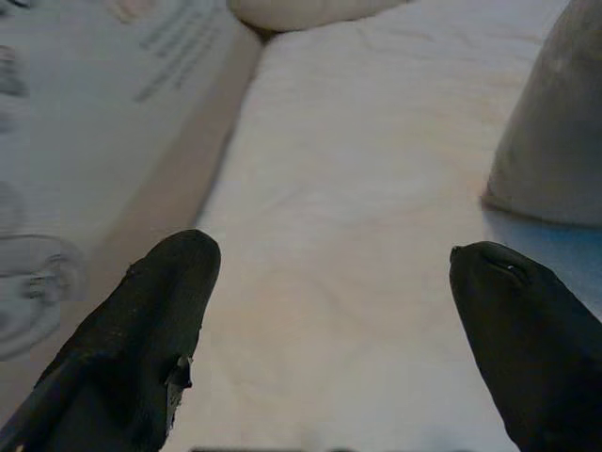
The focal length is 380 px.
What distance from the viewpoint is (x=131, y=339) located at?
6.1 cm

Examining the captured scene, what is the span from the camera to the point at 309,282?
34.7cm

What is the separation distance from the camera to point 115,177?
1.171 feet

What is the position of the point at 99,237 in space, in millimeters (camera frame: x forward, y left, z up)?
(324, 175, -9)

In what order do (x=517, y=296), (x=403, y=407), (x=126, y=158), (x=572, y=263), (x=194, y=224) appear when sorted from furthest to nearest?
1. (x=194, y=224)
2. (x=126, y=158)
3. (x=572, y=263)
4. (x=403, y=407)
5. (x=517, y=296)

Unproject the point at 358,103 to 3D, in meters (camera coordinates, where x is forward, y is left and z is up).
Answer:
(0.587, -0.081, 0.190)

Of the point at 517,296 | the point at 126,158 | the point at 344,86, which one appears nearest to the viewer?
the point at 517,296

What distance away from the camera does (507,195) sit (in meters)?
0.340

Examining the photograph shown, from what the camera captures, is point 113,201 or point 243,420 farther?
point 113,201

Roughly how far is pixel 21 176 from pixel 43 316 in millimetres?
107

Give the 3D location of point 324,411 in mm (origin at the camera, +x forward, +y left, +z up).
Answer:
(260, -12, -124)

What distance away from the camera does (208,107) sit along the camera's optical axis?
1.826 ft

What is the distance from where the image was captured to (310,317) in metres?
0.318

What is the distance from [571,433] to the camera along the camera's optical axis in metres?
0.061

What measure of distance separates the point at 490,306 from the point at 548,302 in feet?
0.047

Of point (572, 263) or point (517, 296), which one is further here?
point (572, 263)

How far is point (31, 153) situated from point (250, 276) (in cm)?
20.6

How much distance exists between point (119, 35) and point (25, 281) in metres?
0.302

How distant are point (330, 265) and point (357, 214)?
0.239 ft

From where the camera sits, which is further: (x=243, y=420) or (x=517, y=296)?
(x=243, y=420)

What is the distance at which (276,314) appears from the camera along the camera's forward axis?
329 mm

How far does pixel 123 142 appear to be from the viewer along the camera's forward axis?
0.379 meters

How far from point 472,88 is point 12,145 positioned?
0.538 meters
